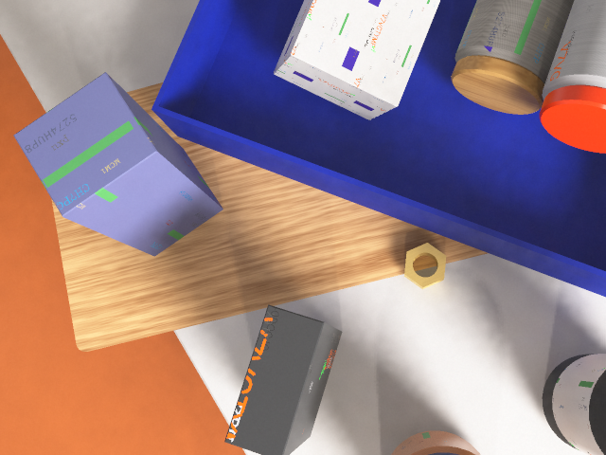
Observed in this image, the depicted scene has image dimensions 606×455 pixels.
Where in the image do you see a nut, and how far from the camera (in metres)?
(431, 253), 0.619 metres

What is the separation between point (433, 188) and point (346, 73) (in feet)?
0.421

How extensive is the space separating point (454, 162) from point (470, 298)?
115 millimetres

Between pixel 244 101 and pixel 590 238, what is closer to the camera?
pixel 590 238

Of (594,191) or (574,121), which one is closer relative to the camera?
(574,121)

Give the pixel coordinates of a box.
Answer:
(283, 383)

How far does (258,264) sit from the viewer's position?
652 mm

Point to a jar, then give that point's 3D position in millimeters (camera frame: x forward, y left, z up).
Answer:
(509, 52), at (571, -155, 131)

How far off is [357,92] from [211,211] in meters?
0.161

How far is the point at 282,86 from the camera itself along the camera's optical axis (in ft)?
2.211

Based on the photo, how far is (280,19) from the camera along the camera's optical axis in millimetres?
685

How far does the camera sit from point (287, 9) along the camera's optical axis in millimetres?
686

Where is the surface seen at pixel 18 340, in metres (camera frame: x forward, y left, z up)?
(1.359, 0.508, -0.202)

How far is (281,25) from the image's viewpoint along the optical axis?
68.4 cm

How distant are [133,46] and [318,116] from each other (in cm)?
18.7

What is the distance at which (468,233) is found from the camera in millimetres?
585

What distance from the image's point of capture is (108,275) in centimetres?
66.7

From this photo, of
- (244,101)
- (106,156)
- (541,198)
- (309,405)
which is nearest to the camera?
(106,156)

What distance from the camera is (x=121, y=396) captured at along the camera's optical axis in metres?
1.319

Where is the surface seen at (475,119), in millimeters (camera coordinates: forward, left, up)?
(648, -147, 92)
